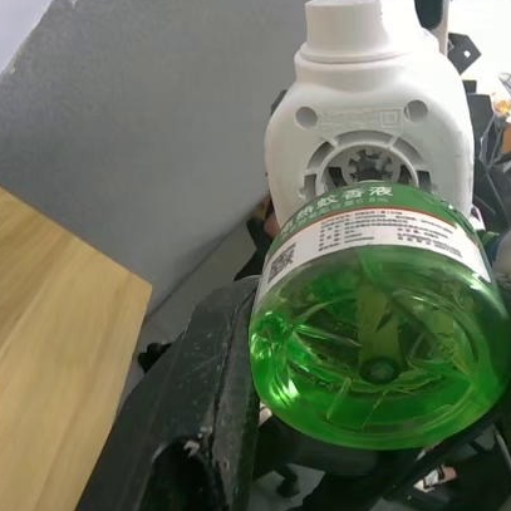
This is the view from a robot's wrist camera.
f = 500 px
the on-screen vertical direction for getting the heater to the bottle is down
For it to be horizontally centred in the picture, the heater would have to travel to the left.
